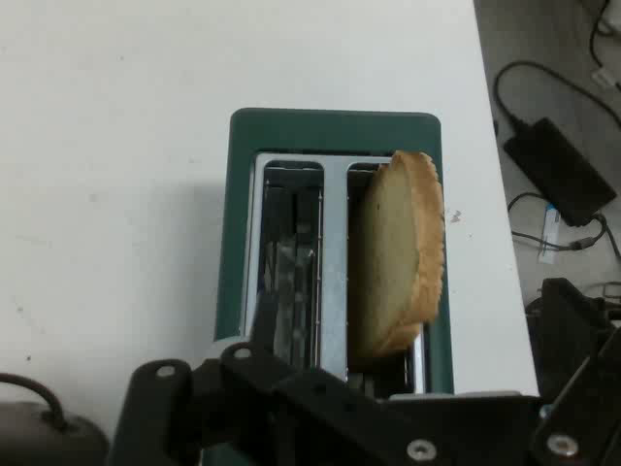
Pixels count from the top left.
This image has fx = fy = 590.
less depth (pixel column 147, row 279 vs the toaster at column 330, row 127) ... the toaster at column 330, row 127
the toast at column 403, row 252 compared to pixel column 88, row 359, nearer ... the toast at column 403, row 252
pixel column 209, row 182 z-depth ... 513 mm
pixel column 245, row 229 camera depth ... 330 mm
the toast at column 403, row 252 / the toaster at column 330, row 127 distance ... 100 mm
